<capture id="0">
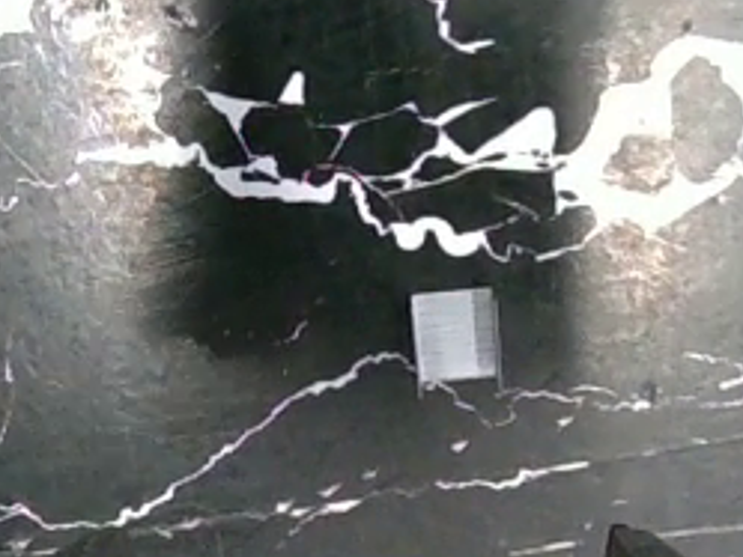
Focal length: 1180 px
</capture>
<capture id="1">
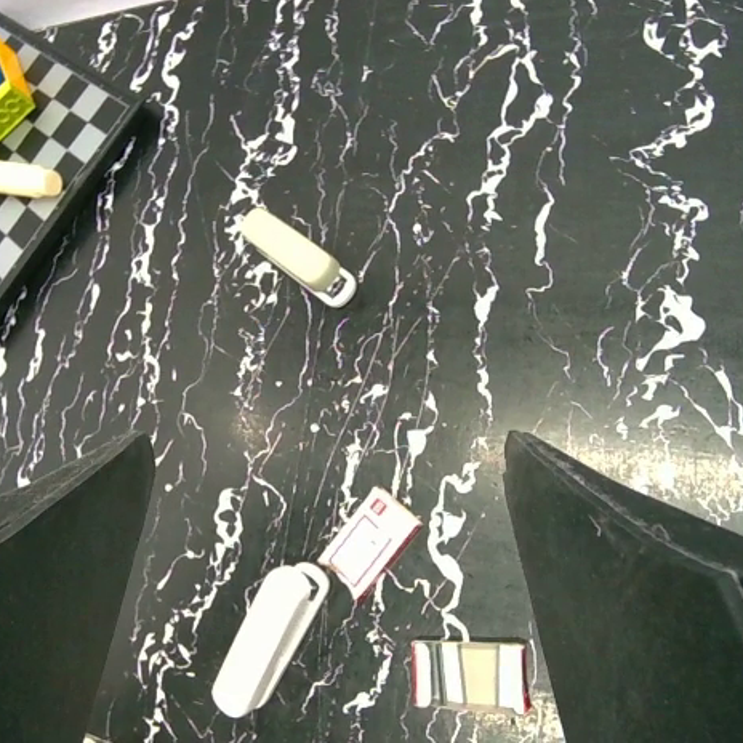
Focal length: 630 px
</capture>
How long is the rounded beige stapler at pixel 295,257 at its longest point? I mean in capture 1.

Roughly 109 mm

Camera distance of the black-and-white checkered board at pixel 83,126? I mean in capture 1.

Roughly 640 mm

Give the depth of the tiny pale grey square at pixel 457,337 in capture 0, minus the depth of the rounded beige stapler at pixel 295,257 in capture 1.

-284 mm

